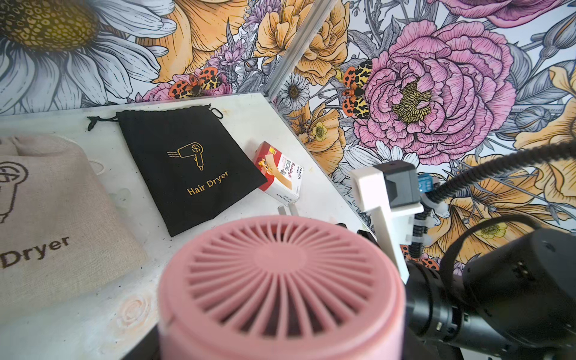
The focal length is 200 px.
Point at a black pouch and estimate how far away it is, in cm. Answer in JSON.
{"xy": [199, 171], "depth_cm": 42.4}
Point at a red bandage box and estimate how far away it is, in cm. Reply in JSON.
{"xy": [283, 173], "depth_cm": 51.2}
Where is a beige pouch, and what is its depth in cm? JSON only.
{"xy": [69, 246], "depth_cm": 22.2}
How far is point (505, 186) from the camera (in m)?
0.508
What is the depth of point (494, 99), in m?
0.470
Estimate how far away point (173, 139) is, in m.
0.423
